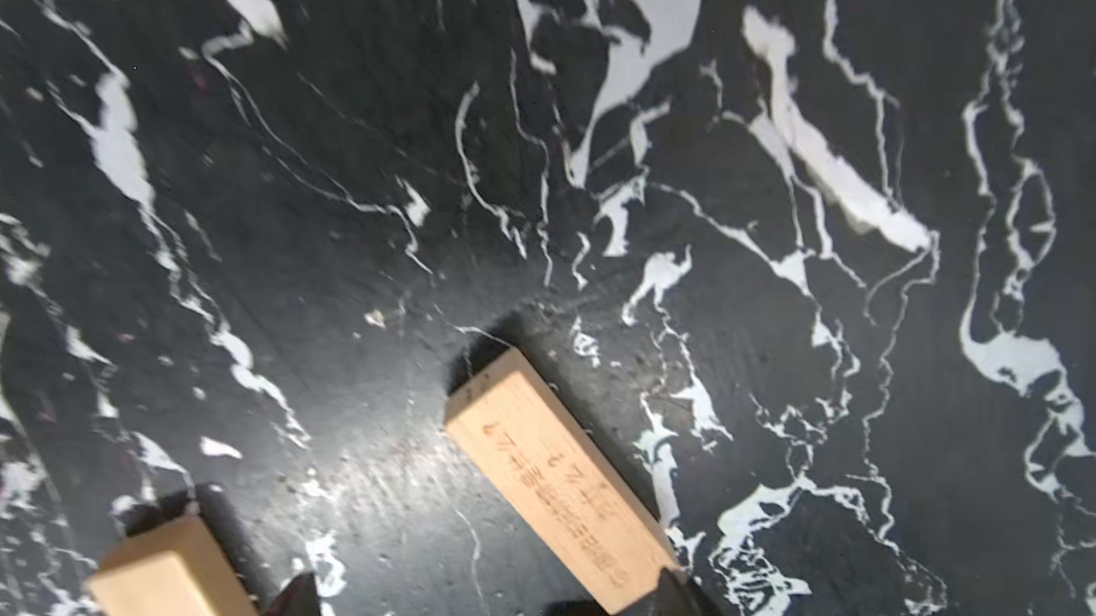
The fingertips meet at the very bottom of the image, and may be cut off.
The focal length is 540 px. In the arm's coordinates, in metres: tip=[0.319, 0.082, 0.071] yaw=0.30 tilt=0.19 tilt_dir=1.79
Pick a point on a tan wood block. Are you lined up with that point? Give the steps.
Tan wood block: at (513, 430)
Going straight down, the gripper lands at: (495, 452)
Error right in the picture ~ 0.004 m
Error up in the picture ~ 0.006 m
Picture right, in the arm's axes = (cos(yaw), sin(yaw)) = (cos(0.30), sin(0.30)) = (0.955, 0.296)
Picture up, in the arm's axes = (-sin(yaw), cos(yaw)) = (-0.296, 0.955)
Move = error right * picture right + error up * picture up = 0.004 * (0.955, 0.296) + 0.006 * (-0.296, 0.955) = (0.002, 0.007) m
Goal = tip + move = (0.319, 0.082) + (0.002, 0.007) = (0.321, 0.089) m
Length of the move = sqrt(0.002**2 + 0.007**2) = 0.007 m
Lined up (within 0.02 m)? 0.007 < 0.02, so yes
